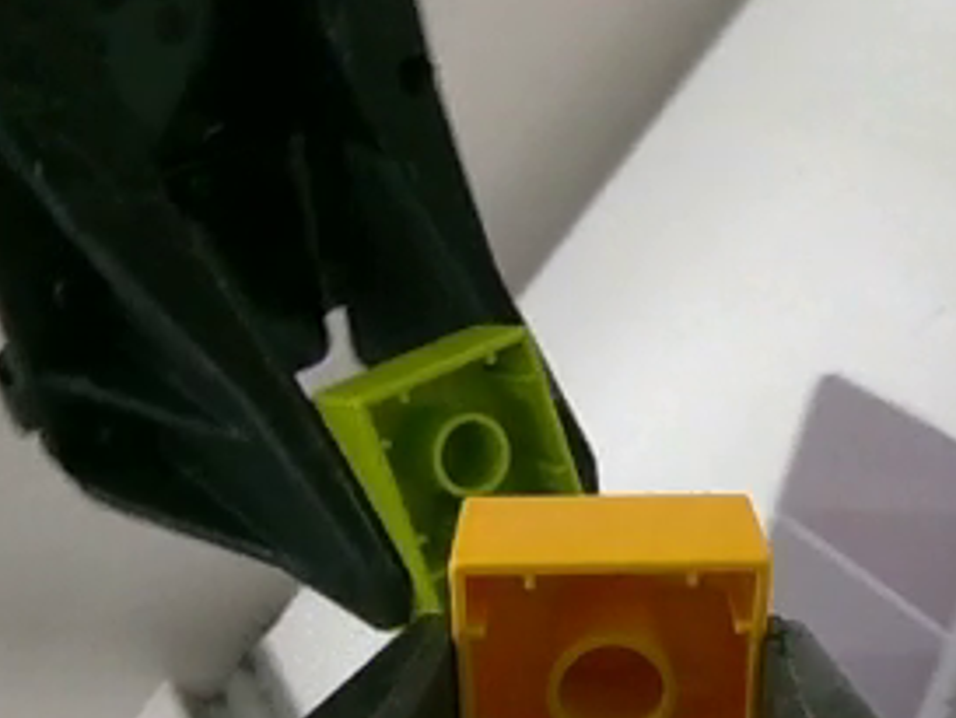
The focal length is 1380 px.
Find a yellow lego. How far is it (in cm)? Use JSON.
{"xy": [607, 607], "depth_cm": 13.7}
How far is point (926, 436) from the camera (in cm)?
43.0
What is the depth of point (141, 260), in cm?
21.2
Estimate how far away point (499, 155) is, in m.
0.891
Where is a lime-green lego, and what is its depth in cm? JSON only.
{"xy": [449, 422], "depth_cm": 21.6}
